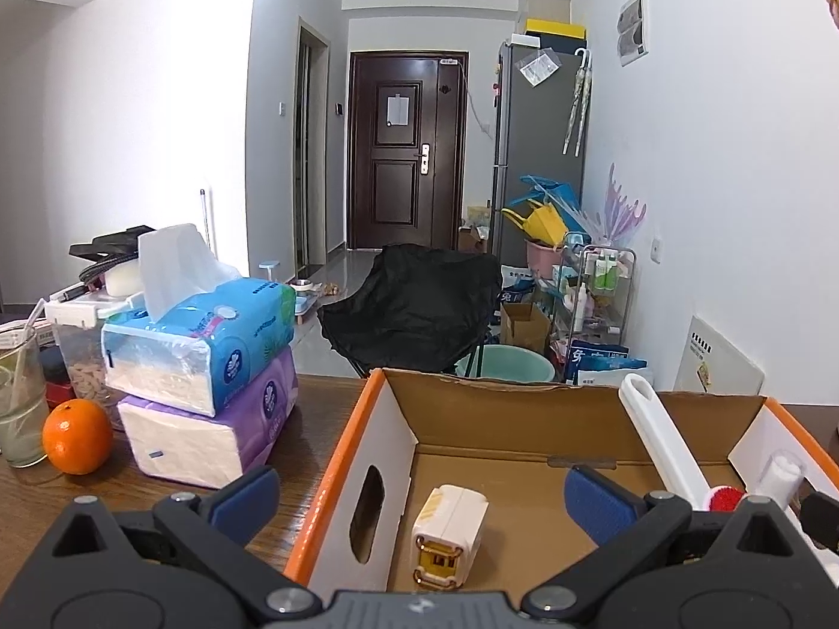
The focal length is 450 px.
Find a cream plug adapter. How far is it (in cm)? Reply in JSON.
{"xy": [450, 526], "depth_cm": 22.4}
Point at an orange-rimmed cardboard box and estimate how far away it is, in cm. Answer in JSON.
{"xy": [396, 434], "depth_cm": 31.2}
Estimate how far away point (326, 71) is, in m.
3.323
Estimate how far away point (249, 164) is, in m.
2.322
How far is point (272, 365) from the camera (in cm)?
34.5
